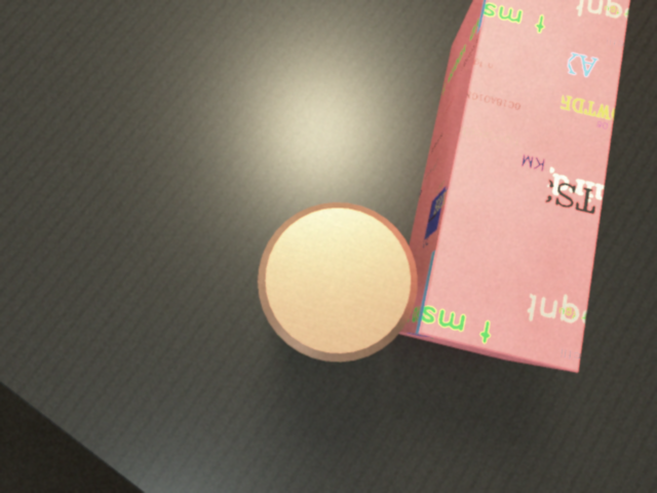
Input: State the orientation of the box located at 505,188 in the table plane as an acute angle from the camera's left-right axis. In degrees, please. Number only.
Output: 76
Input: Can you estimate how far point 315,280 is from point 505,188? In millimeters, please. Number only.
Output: 111
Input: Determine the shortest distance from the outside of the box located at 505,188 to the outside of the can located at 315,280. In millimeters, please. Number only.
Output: 8
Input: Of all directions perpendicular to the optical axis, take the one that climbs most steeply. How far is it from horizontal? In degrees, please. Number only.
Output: 10
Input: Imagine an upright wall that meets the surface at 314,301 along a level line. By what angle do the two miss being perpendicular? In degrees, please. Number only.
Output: 0
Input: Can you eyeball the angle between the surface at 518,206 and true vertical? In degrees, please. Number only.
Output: 90
